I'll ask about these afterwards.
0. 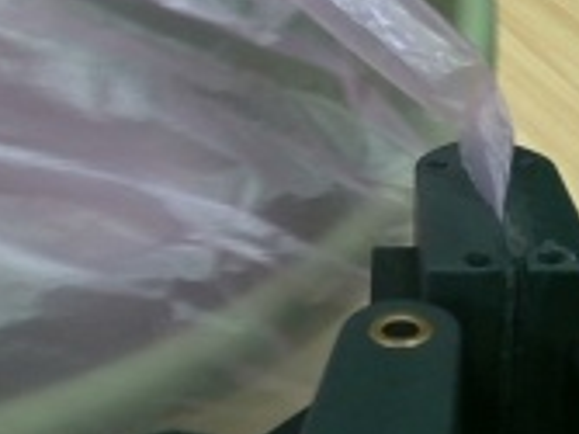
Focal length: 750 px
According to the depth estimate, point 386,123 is 15.2 centimetres from the camera.
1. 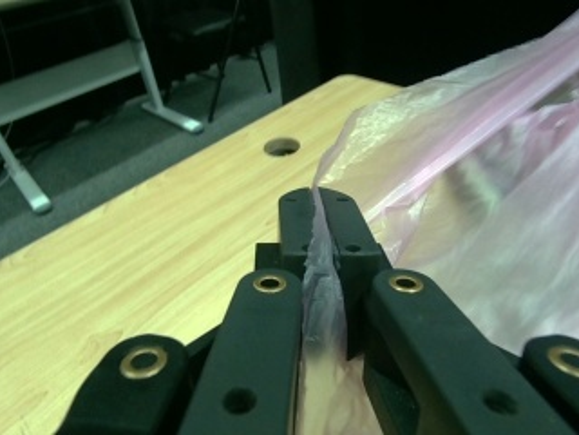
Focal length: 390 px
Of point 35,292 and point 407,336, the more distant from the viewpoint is point 35,292.
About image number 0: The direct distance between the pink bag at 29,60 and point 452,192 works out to 12.3 centimetres.
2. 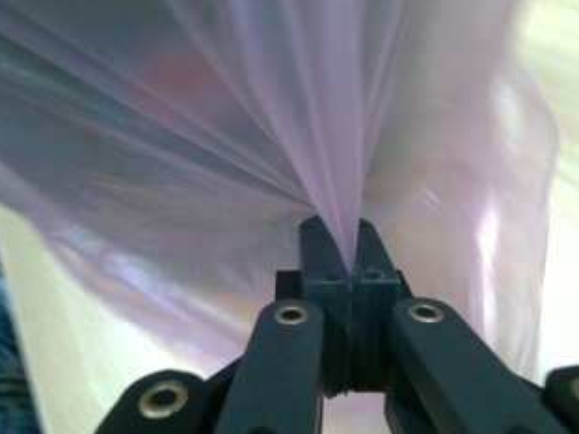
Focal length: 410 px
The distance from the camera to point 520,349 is 14.0 centimetres.
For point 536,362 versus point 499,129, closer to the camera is point 536,362.
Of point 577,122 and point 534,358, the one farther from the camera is point 577,122.
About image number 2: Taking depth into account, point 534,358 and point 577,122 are 12.6 centimetres apart.
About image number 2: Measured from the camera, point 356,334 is 8.1 centimetres away.
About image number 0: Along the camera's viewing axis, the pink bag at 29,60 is 18.4 centimetres out.
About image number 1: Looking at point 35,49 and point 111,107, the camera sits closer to point 35,49.
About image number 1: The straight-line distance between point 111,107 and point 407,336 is 235.6 centimetres.
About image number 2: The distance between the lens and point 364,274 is 8.3 centimetres.
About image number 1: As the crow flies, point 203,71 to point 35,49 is 91.5 centimetres.
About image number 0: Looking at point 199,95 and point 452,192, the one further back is point 199,95.
